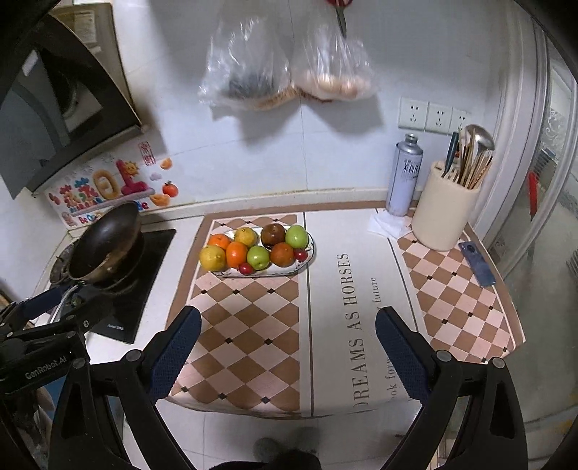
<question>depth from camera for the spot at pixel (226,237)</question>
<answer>561 mm.</answer>
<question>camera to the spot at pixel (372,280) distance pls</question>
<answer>487 mm.</answer>
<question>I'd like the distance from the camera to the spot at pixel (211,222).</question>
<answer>690 mm.</answer>
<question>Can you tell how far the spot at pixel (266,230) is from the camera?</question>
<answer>546 mm.</answer>
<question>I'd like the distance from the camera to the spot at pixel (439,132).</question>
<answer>481 mm.</answer>
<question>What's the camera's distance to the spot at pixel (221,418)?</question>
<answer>880 mm.</answer>
